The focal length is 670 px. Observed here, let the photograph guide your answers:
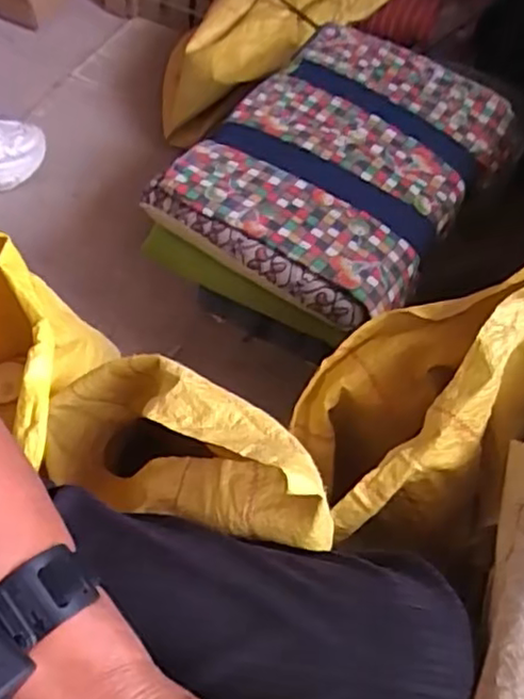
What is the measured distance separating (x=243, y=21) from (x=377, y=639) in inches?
37.74

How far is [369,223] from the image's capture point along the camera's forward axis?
772mm

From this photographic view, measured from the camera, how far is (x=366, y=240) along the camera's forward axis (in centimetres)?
75.9

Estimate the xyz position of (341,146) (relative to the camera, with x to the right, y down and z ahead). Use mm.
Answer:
(96, -246, 831)

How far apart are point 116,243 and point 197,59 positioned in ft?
1.046

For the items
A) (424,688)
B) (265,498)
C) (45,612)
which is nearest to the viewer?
(45,612)

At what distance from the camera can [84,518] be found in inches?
17.54

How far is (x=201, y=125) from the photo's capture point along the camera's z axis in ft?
3.860

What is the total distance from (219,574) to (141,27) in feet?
4.283

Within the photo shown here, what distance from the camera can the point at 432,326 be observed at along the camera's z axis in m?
0.570

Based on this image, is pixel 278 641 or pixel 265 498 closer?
pixel 278 641

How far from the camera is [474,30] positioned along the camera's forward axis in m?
1.215

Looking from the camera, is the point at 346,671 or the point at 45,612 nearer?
the point at 45,612

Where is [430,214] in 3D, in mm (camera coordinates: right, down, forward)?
(203, -162, 819)

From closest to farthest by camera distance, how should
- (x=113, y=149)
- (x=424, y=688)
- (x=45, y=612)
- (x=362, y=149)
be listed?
(x=45, y=612) → (x=424, y=688) → (x=362, y=149) → (x=113, y=149)

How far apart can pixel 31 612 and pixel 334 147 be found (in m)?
0.657

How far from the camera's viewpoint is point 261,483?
18.33 inches

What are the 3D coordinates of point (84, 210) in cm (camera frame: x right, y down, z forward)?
(-31.1, -24.3, 119.5)

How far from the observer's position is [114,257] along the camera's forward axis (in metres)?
1.116

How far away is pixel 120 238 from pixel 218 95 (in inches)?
10.93

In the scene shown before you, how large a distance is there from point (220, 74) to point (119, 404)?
677mm

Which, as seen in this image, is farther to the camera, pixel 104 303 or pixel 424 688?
pixel 104 303

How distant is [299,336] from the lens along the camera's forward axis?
31.96 inches
